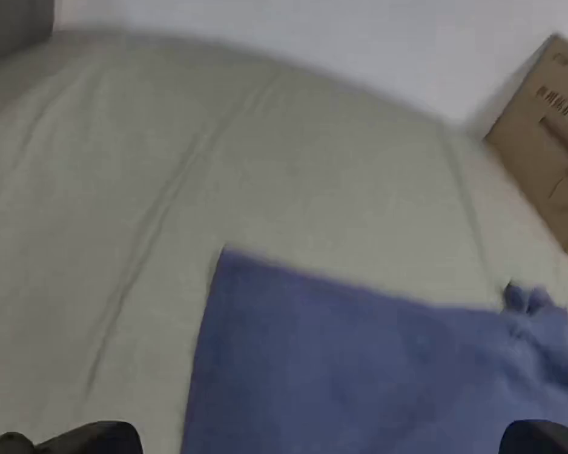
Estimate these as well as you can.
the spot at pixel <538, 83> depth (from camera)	896mm
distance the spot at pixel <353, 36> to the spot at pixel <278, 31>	216mm
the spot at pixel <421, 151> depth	777mm
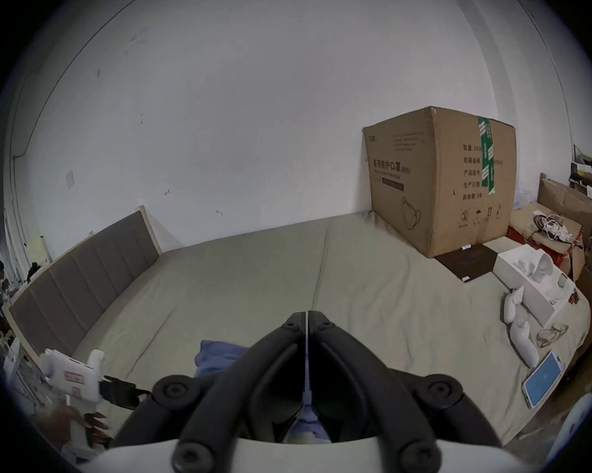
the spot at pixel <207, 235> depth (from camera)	1147mm
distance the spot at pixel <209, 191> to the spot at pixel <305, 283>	825mm
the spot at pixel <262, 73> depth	766mm
